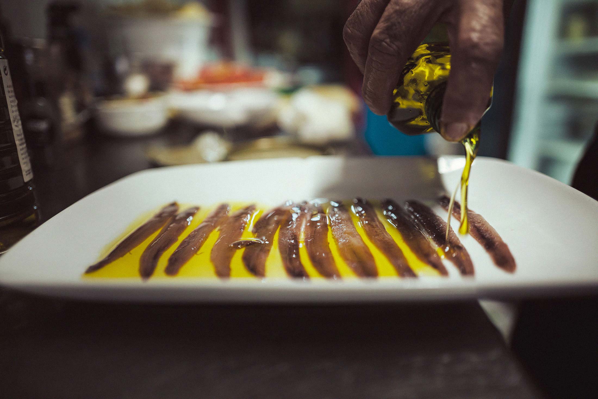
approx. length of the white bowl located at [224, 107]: 15cm.
